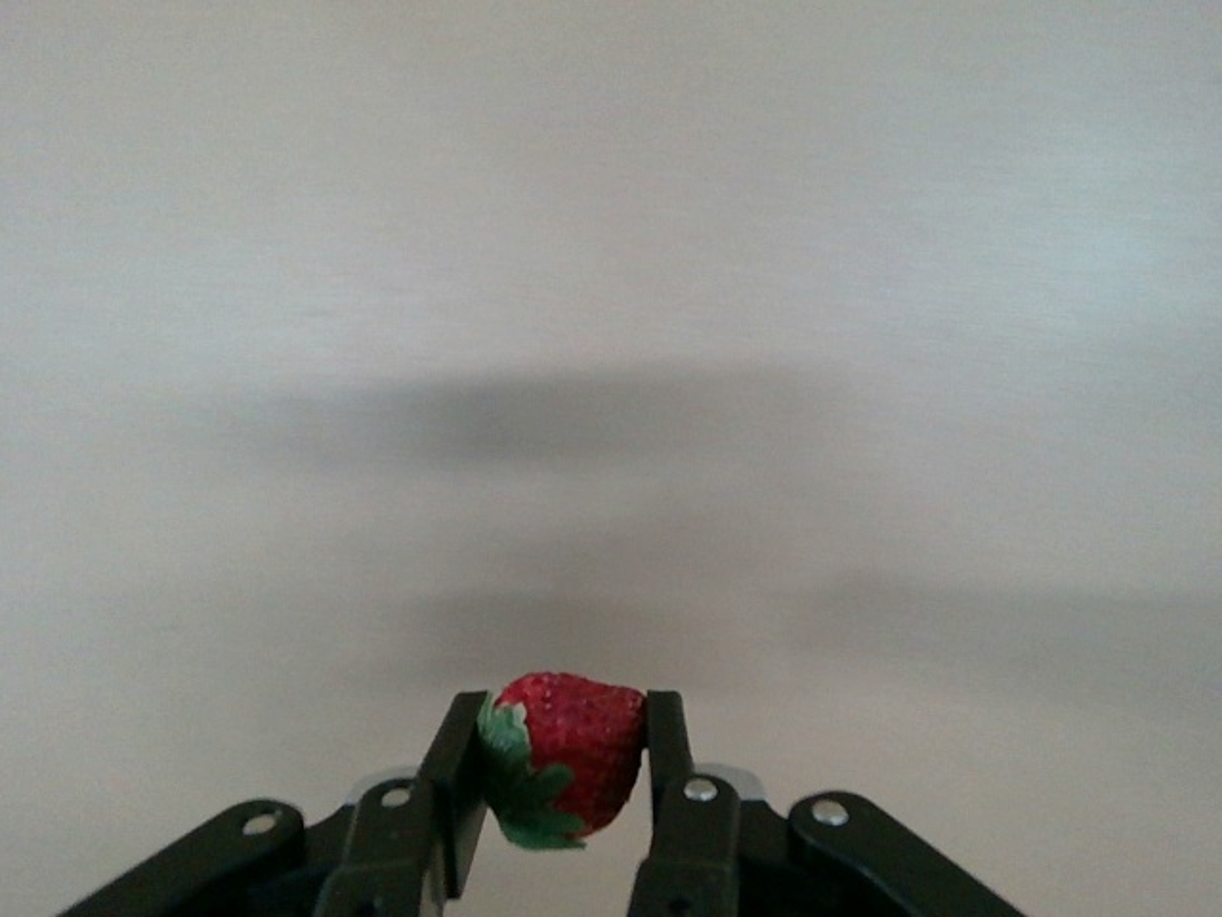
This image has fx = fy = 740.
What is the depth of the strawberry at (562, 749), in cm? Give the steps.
Physical size ≈ 3.0 cm
Endpoints: (562, 673), (562, 847)
Size in pixels = 847 - 673 = 174 px
Depth = focal length · physical size / size in pixels = 740 · 3.0 / 174 = 12.8 cm
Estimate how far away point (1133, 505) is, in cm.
21.5
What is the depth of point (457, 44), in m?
0.232
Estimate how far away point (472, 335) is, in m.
0.247
